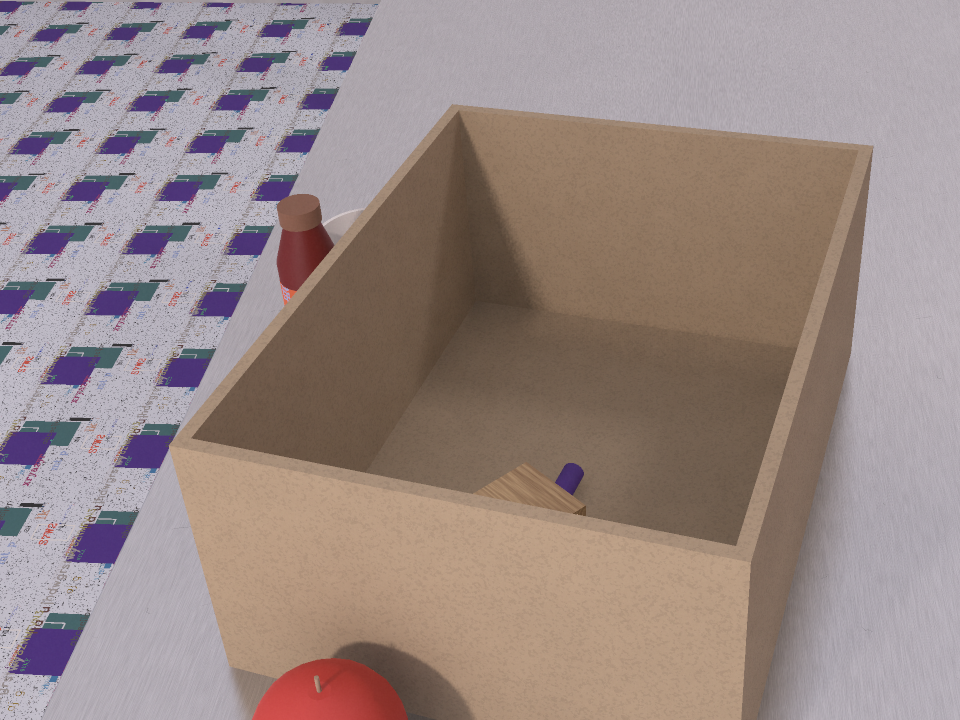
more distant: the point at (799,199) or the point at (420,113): The point at (420,113).
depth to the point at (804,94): 4 ft.
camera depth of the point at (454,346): 3 ft.
